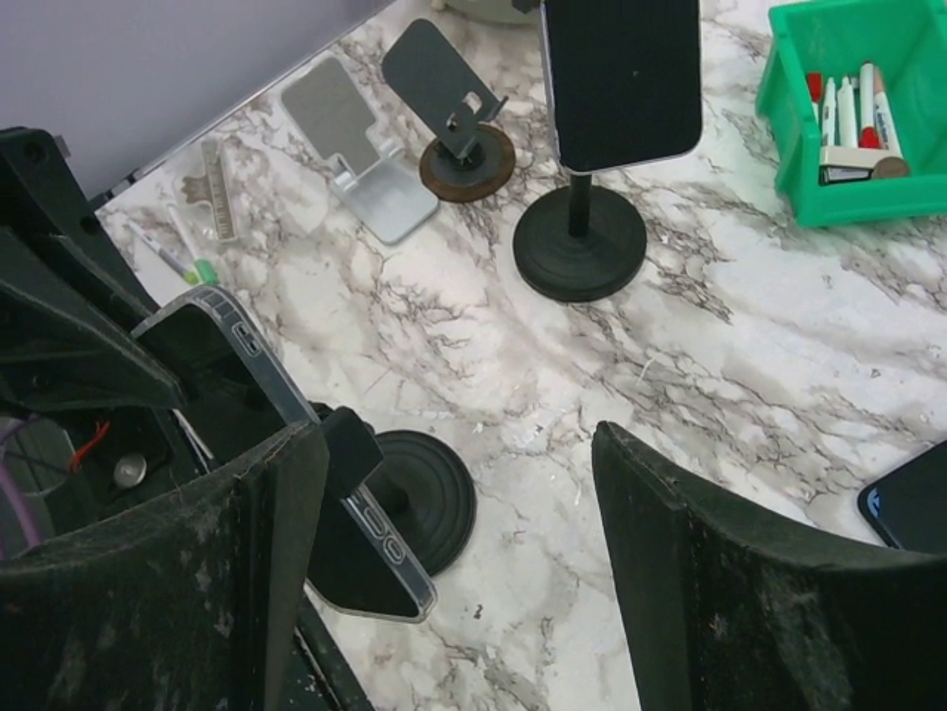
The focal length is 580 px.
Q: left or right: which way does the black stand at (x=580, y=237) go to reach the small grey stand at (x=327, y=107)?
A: left
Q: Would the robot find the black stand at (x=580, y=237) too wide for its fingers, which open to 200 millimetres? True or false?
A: false
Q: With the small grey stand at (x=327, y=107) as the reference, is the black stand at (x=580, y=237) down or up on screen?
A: down
